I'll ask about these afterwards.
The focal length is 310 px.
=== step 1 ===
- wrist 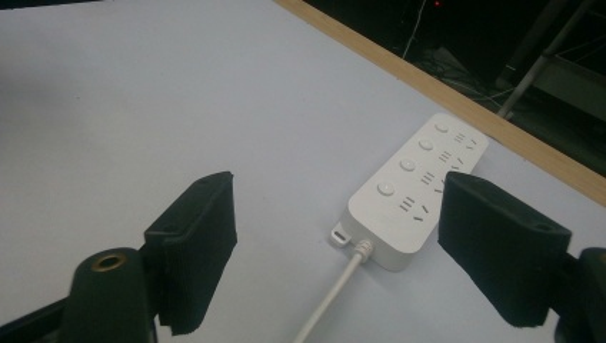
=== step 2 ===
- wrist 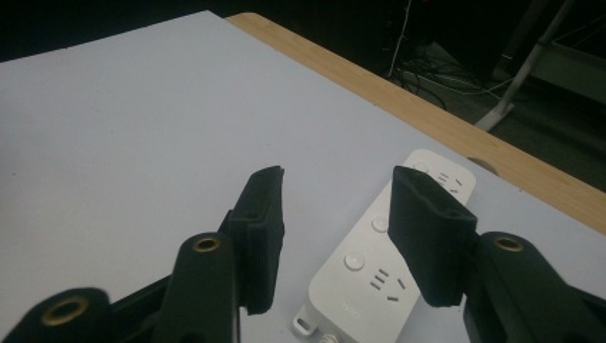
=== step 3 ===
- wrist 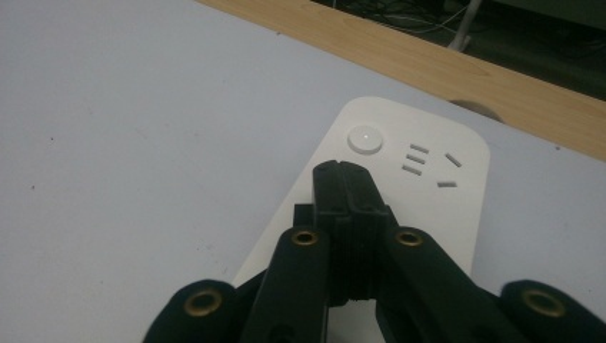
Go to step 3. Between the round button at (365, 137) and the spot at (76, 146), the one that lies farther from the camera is the spot at (76, 146).
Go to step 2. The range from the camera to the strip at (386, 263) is 23.2 centimetres.
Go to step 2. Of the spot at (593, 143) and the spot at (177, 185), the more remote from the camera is the spot at (593, 143).
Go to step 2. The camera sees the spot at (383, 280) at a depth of 22.2 centimetres.
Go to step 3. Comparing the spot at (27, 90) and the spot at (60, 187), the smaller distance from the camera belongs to the spot at (60, 187).
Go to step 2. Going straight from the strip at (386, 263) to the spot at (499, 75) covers 202.3 centimetres.
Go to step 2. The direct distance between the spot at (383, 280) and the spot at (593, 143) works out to 179.6 centimetres.
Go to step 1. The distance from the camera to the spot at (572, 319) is 6.4 centimetres.
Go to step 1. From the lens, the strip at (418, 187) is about 27.5 centimetres away.
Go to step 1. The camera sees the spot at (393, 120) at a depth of 38.9 centimetres.
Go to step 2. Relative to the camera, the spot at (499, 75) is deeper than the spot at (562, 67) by 49.4 centimetres.
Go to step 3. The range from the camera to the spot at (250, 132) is 17.7 centimetres.
